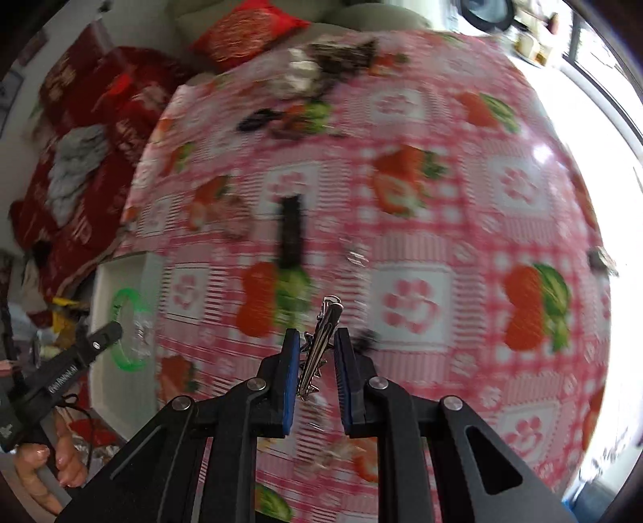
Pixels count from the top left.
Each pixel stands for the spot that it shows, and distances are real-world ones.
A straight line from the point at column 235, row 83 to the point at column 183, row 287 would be 443 mm long.
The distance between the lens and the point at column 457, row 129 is 211 mm.
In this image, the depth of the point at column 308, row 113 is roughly 287 mm.
